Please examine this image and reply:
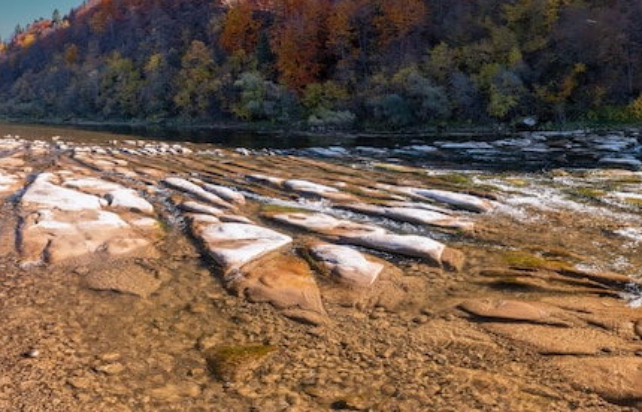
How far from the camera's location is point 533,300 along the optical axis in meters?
7.10

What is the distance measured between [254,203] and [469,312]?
805 centimetres

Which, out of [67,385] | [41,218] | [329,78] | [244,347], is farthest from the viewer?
[329,78]

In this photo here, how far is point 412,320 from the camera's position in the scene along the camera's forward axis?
6.53 meters

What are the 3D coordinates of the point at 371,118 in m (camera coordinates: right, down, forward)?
(5.51, -9.77, 50.87)

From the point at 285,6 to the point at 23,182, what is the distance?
64022mm

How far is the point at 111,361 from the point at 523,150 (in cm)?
2815

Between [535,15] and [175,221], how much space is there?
53533 millimetres

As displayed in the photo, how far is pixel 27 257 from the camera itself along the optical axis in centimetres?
864

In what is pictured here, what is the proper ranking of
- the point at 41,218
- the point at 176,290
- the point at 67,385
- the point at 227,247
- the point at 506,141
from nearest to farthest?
the point at 67,385, the point at 176,290, the point at 227,247, the point at 41,218, the point at 506,141

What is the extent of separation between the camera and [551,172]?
65.4ft

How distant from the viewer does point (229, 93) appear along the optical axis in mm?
64549

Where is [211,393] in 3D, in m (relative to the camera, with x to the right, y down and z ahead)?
(-1.12, 1.88, 4.84)

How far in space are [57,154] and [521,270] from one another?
26.1m

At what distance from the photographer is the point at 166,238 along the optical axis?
10.1m

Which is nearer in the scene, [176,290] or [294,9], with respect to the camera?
[176,290]

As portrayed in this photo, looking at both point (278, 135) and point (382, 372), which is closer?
point (382, 372)

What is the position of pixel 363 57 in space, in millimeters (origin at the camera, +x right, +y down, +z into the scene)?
(5579, -19657, 59850)

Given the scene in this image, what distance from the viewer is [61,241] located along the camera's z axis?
9355 millimetres

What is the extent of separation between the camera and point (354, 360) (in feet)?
18.1

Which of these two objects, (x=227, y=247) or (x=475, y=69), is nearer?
(x=227, y=247)

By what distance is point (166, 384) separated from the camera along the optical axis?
16.4 ft

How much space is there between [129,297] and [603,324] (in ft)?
22.0
